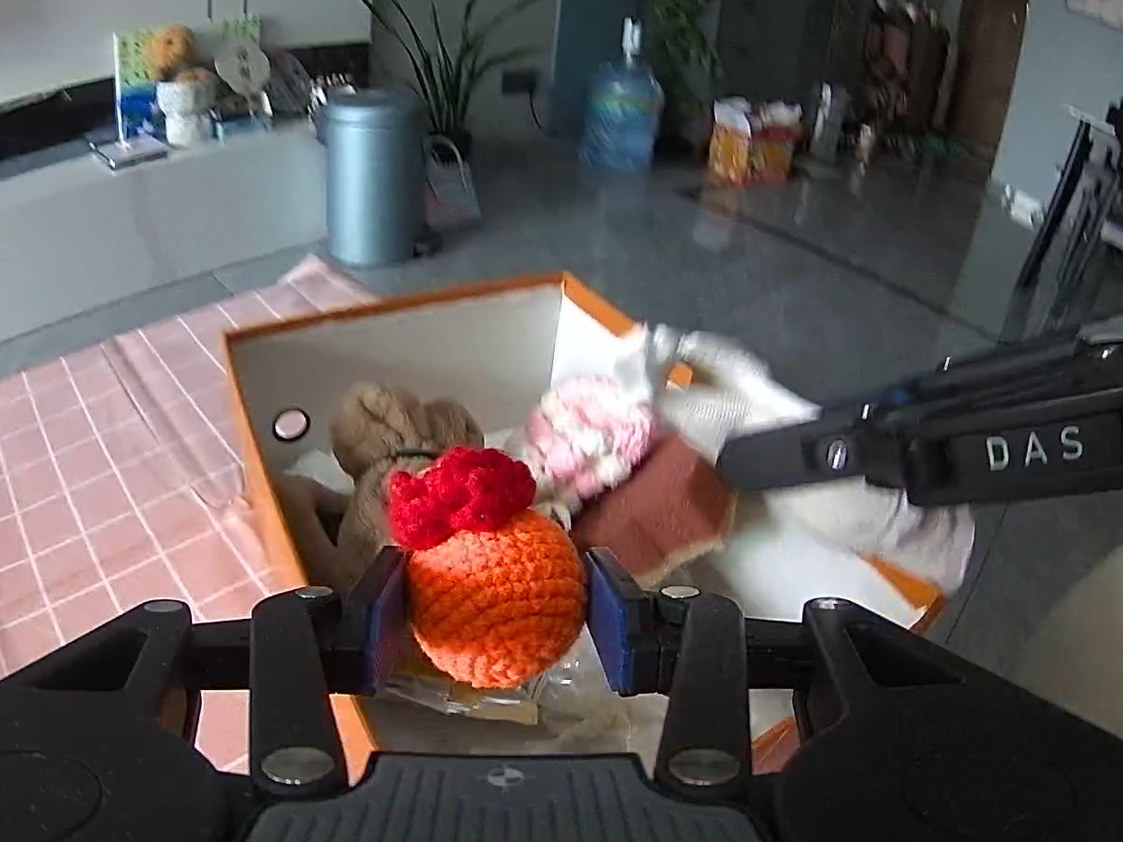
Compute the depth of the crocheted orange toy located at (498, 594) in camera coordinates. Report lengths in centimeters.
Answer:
11.6 cm
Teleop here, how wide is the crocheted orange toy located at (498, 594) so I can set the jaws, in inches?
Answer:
1.2 in
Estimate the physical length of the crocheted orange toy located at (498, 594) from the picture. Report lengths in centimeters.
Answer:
4.6 cm
